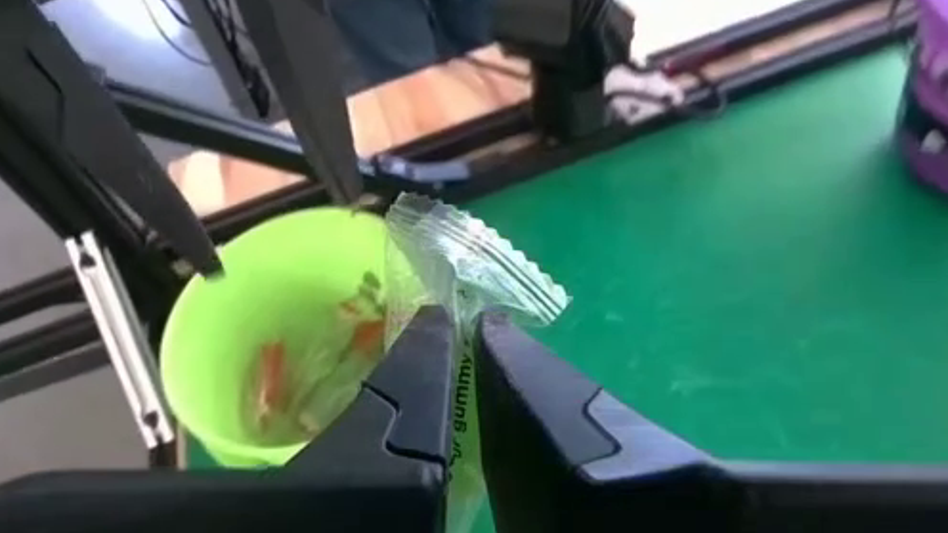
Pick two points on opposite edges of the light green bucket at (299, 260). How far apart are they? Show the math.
True span ≈ 14.3 cm
Edges: (204, 447), (318, 209)
Apparent span = √((318 − 204)² + (447 − 209)²) = 264 px
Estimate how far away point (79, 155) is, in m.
0.107
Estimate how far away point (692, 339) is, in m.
0.391
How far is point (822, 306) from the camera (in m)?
0.386
